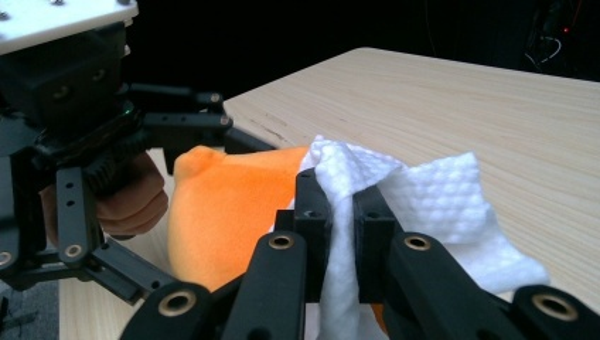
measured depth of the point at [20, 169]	6 inches
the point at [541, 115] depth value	13 inches
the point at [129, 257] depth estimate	5 inches
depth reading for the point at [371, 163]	4 inches
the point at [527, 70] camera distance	57 inches
